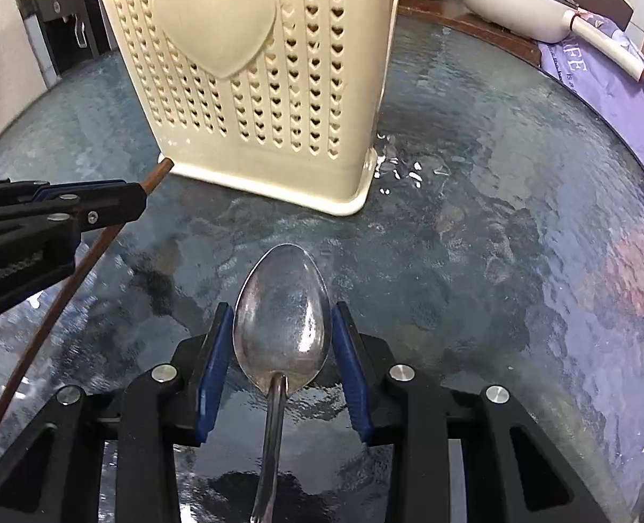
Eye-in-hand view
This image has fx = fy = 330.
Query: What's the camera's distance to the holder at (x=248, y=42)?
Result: 102 mm
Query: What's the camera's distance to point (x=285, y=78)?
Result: 115 mm
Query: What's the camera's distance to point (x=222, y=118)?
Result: 145 mm
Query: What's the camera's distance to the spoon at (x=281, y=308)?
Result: 116 mm
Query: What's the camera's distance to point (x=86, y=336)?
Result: 124 mm
